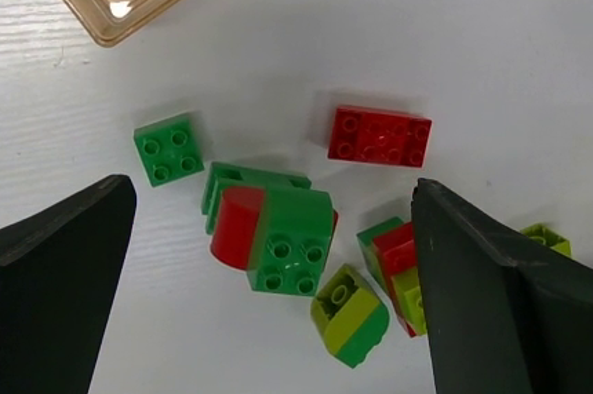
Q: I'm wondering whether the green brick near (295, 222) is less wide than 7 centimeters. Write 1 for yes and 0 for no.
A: 1
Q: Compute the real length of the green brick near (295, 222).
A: 5.0 centimeters
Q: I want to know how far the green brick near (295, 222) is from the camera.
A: 24.8 centimeters
